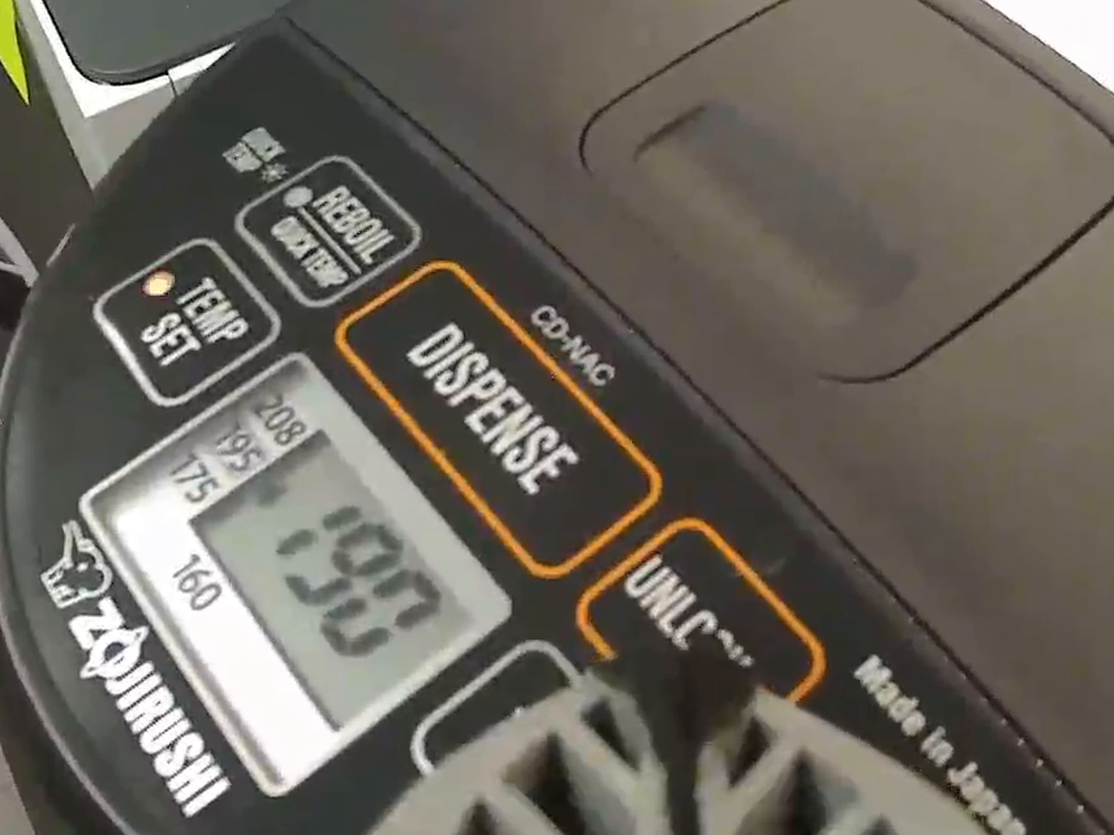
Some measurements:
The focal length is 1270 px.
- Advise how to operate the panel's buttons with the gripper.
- Press gently with one fingertip, straight down.
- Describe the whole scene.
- A close, tilted view shows the dark control panel of a Zojirushi hot water dispenser, with labelled buttons and a small grey display. Its brownish-grey top fills the upper right, and a pale ribbed gripper finger with a dark tip reaches in from the bottom, covering part of the panel.
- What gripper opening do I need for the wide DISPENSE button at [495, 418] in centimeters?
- 1.9 cm.
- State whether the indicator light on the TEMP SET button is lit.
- Yes, it is lit.
